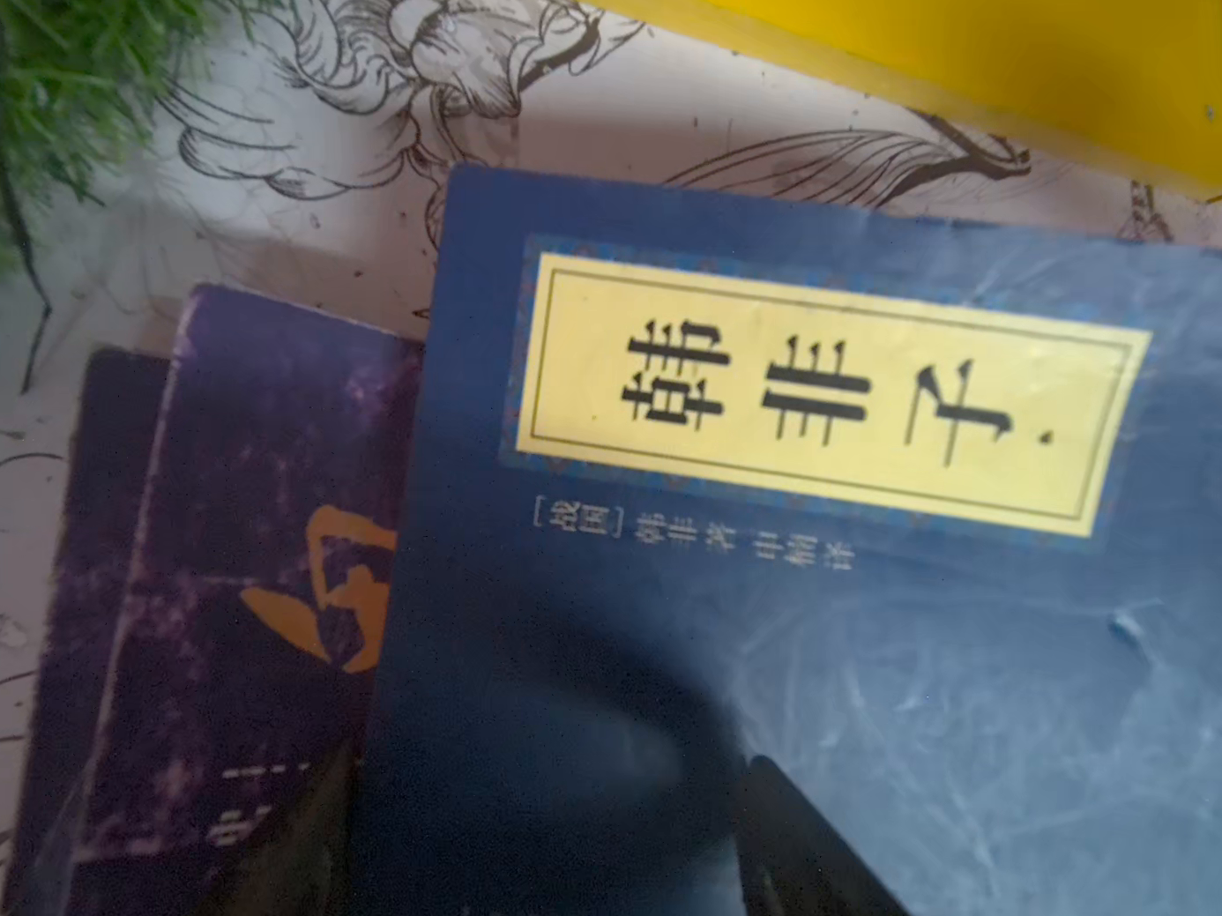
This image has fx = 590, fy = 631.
- A sideways reach starts at the dark purple book near column 257, row 593 and ends at the dark portrait book near column 950, row 513. Which image direction is that, right or left? Format: JSON
- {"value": "right"}
- Would the dark purple book near column 257, row 593 survive a crop that discards the left half of the image? Format: JSON
- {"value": "no"}
